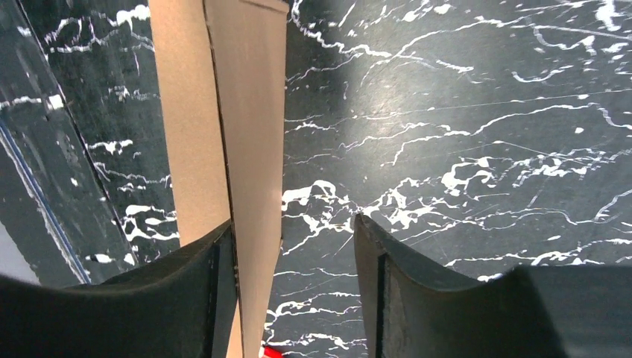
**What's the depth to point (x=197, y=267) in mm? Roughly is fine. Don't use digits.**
Eighty-six millimetres

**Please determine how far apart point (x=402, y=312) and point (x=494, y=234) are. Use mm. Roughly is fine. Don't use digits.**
Two hundred sixty-nine millimetres

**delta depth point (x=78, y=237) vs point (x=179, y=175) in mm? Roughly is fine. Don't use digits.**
One hundred ninety-three millimetres

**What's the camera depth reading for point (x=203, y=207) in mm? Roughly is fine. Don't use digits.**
One hundred forty-three millimetres

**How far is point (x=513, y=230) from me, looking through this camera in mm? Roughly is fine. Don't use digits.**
Two hundred ninety-five millimetres

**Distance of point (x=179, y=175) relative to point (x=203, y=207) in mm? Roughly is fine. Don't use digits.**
Seventeen millimetres

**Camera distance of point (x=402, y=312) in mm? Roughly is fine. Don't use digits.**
Seventy-two millimetres

